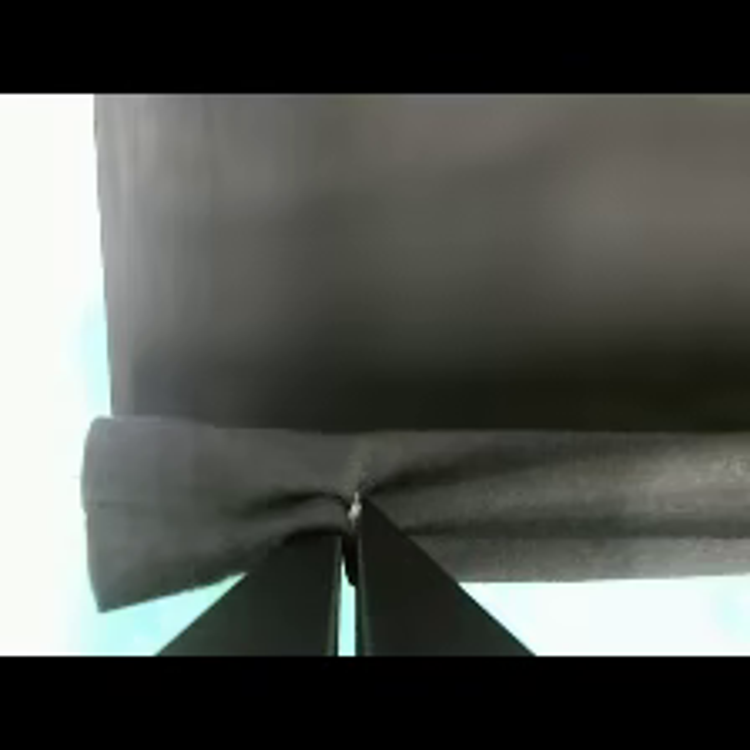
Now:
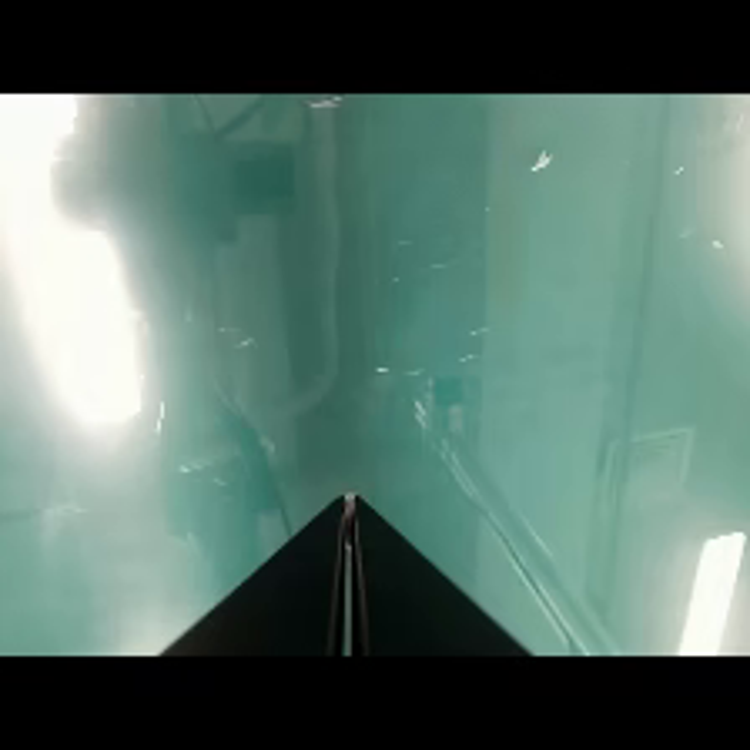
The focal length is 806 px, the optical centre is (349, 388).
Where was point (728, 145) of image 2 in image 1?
out of view
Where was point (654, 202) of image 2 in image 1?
out of view
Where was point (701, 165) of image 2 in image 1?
out of view
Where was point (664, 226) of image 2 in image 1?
out of view
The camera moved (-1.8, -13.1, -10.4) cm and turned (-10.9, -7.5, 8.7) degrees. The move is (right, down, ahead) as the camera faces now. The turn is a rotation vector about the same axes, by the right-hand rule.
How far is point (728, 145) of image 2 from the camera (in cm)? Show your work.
Same point in image 1: out of view, so can't triangulate
Estimated depth ~ 28.8 cm
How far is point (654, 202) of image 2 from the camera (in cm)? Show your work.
Same point in image 1: out of view, so can't triangulate
Estimated depth ~ 29.1 cm
